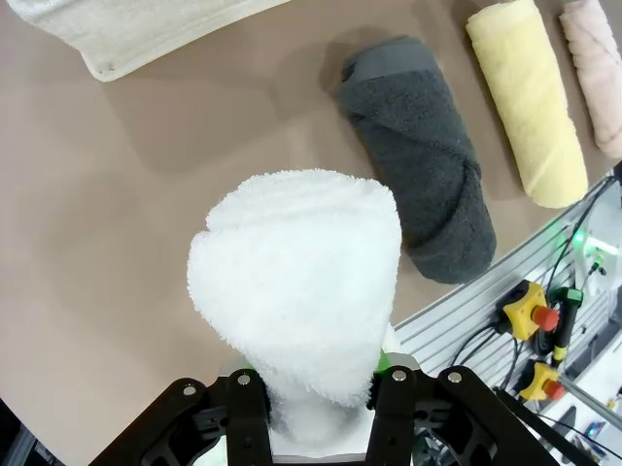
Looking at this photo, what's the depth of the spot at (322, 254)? About 0.100 meters.
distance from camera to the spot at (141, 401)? About 0.299 meters.
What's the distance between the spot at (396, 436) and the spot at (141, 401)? About 0.311 meters.
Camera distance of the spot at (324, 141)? About 0.287 meters.
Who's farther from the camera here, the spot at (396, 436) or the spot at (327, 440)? The spot at (327, 440).
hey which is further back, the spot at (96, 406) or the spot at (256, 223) The spot at (96, 406).
